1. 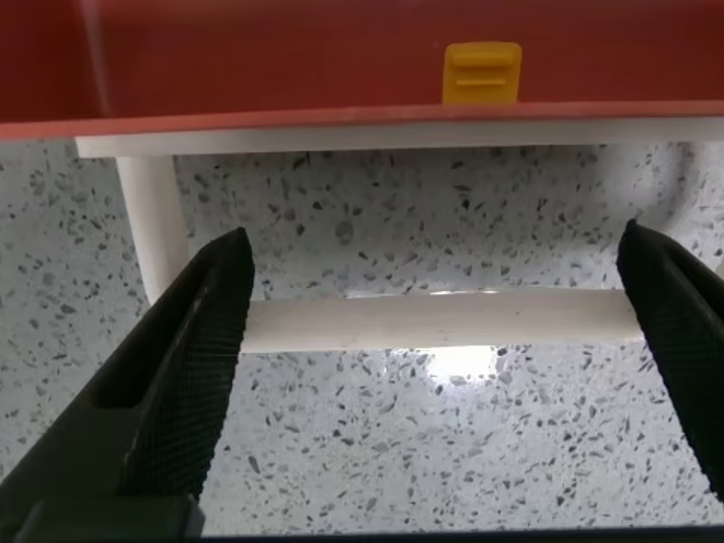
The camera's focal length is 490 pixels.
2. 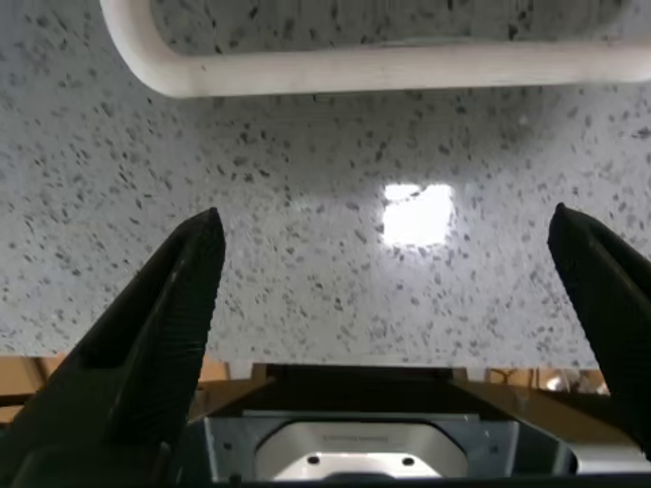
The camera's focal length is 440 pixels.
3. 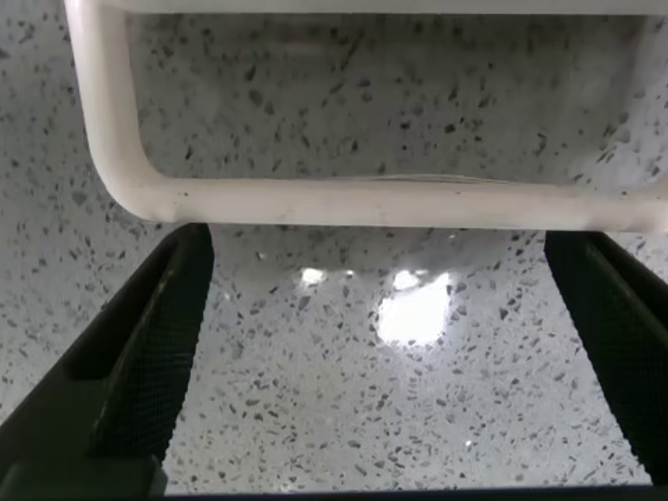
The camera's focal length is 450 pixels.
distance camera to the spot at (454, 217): 11cm.
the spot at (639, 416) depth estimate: 8cm.
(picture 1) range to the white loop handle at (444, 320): 12cm.
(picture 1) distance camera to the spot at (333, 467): 18cm.
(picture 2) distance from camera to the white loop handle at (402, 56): 11cm.
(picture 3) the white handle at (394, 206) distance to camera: 11cm.
